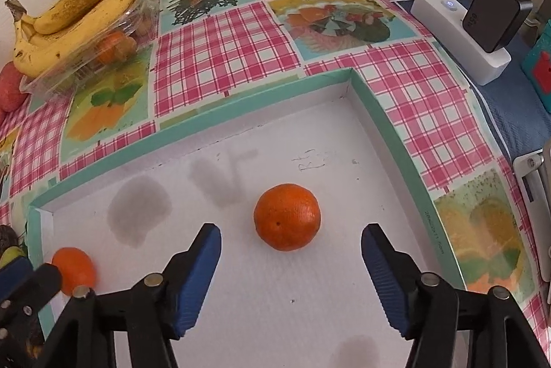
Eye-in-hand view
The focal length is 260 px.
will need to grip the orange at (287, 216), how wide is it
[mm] I'd put it at 34 mm.
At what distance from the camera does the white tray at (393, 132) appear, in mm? Roughly 143 mm.
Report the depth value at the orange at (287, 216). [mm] Estimated at 127 mm.
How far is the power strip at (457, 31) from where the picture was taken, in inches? Roughly 7.3 in from the viewpoint.
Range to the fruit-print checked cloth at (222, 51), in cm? Somewhere near 20.7 cm.
